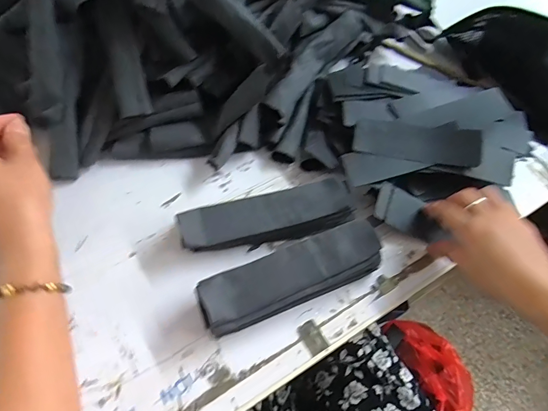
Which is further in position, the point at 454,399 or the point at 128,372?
the point at 454,399

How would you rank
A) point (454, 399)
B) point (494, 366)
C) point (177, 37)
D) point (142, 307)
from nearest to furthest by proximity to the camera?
point (142, 307) → point (177, 37) → point (454, 399) → point (494, 366)

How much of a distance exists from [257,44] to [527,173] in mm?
407

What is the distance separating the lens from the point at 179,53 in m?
0.462

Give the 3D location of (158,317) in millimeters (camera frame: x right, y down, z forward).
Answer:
(-119, 115, 391)

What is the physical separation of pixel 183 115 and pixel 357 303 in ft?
1.011

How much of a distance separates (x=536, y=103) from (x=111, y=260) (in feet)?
2.045

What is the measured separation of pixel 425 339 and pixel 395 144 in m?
0.675

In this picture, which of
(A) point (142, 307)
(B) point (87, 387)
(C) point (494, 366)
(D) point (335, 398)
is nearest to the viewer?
(B) point (87, 387)

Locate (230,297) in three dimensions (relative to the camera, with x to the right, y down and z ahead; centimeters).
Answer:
(-4.1, 8.7, 36.0)

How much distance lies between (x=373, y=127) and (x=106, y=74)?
0.331 m

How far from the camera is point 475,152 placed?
0.438 m

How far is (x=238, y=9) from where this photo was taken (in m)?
0.434

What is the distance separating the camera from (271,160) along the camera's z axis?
1.631ft

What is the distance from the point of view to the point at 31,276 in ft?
0.967

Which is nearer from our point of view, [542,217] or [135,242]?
[135,242]

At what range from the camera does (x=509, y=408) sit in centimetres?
102.6

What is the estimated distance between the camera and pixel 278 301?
369 millimetres

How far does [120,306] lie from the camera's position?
0.397 meters

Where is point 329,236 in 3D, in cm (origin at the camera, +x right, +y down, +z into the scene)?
(5.9, 3.2, 39.0)

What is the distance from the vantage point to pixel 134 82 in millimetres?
453

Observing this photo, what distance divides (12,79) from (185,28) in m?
0.232

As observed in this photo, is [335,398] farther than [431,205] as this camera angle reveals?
Yes
